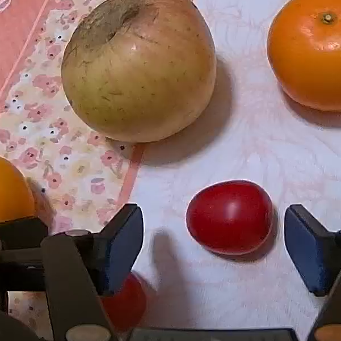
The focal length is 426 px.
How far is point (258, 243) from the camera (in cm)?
15.8
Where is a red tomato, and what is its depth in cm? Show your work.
Location: (231, 217)
Endpoints: (187, 226), (275, 213)
Apparent span = √((275 − 187)² + (226 − 213)²) = 89 px
True span ≈ 3.5 cm
Distance = focal length × true span ÷ apparent span = 426 × 3.5 ÷ 89 = 16.8 cm
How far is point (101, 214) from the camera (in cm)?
19.3
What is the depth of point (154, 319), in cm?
16.2
